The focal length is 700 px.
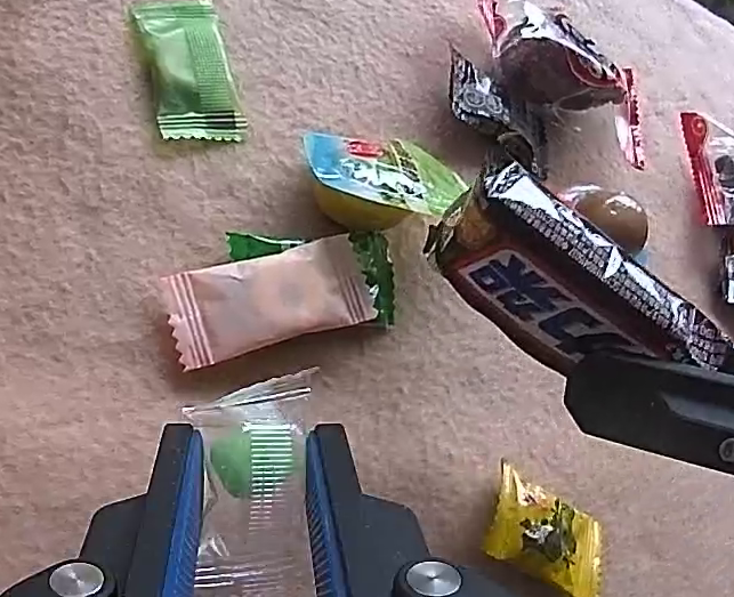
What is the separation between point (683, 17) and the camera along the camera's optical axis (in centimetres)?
33.6

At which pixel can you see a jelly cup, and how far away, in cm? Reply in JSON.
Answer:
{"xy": [370, 184], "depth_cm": 16.7}

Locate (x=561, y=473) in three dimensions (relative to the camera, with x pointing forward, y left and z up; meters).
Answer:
(0.196, -0.058, -0.051)

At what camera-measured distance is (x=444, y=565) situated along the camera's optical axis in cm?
8.3

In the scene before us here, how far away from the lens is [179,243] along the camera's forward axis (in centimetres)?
16.2

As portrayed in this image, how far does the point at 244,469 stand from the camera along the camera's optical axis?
0.12m

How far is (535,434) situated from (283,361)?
7.9cm

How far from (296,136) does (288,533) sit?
0.361 feet

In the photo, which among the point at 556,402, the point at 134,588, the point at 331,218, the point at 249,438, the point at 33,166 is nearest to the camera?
the point at 134,588

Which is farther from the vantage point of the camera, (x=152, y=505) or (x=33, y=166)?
(x=33, y=166)

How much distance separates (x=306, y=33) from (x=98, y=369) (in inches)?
4.70

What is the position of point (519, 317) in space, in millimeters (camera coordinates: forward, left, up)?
(146, -32, -4)

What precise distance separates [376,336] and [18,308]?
88mm

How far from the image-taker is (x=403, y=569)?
8.2cm

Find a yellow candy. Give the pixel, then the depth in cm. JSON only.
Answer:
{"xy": [548, 533], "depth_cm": 17.3}

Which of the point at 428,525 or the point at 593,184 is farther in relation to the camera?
the point at 593,184

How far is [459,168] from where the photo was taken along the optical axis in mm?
214

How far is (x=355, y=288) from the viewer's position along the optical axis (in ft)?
0.56

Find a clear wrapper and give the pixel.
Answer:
(256, 458)

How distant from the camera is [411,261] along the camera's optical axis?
194 millimetres

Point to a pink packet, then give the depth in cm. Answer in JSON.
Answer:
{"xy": [268, 305], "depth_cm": 16.0}
